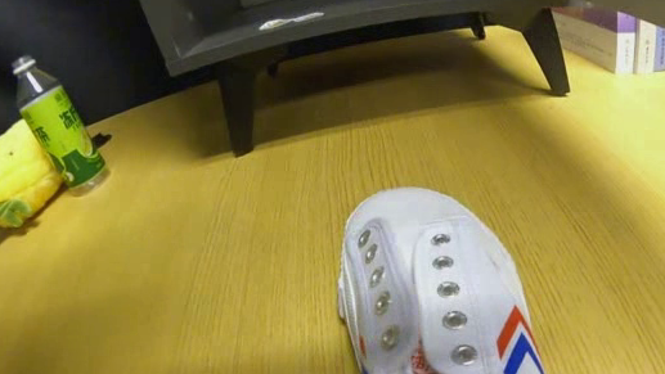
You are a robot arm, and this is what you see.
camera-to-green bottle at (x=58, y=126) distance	0.390 m
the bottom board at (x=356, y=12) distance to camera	0.317 m
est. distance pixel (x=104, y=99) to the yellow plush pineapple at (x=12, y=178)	0.302 m
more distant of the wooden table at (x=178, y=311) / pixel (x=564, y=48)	pixel (x=564, y=48)
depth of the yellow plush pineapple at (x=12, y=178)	0.396 m
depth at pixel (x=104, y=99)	0.653 m
